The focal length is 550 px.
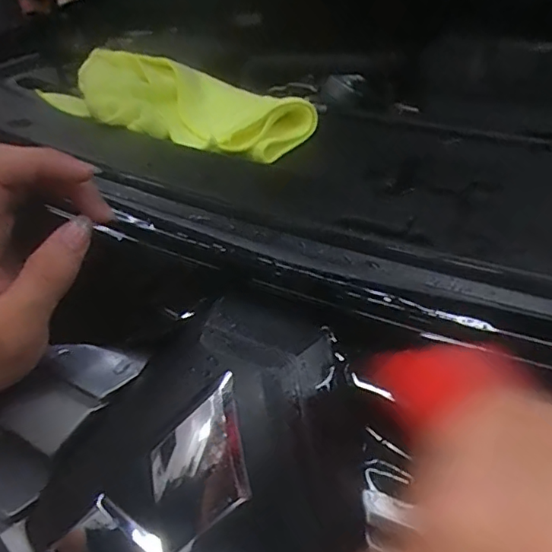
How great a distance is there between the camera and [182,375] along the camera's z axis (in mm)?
263

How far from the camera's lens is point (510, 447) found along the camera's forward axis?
162 mm

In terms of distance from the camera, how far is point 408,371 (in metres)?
0.19

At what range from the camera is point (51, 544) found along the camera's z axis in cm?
28.7

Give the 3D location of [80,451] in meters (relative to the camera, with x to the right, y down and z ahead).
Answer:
(-0.104, 0.093, 0.294)

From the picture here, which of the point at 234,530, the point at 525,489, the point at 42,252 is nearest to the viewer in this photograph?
the point at 525,489

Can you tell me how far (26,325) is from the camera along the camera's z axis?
268 mm

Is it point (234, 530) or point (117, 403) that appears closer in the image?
point (234, 530)

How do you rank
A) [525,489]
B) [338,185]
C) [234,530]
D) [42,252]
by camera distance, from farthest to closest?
[338,185] > [42,252] > [234,530] > [525,489]

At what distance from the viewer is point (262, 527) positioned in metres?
0.25

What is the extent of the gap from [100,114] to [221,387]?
1.080 feet

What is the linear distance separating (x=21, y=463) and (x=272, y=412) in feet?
0.56

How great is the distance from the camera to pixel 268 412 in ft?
0.80

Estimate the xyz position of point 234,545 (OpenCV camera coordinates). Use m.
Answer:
(-0.018, 0.119, 0.245)

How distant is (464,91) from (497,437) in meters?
0.70

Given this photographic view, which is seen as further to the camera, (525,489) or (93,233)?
(93,233)

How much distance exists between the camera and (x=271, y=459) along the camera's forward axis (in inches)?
9.62

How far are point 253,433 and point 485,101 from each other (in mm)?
682

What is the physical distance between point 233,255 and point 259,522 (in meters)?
0.14

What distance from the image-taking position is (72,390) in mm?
301

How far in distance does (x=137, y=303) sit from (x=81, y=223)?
0.05 metres

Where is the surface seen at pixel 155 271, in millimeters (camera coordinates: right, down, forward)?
(-63, -3, 288)
